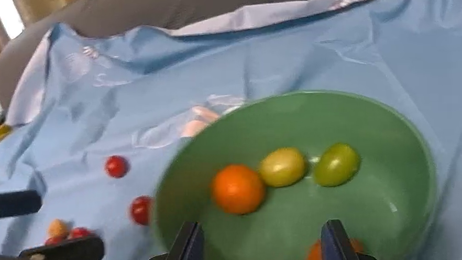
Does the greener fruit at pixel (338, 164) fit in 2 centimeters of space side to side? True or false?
False
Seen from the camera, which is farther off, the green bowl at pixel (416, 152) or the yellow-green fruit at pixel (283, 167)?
The yellow-green fruit
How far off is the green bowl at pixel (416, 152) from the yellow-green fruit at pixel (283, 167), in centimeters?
12.7 centimeters
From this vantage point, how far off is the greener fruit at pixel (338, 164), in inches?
11.2 inches
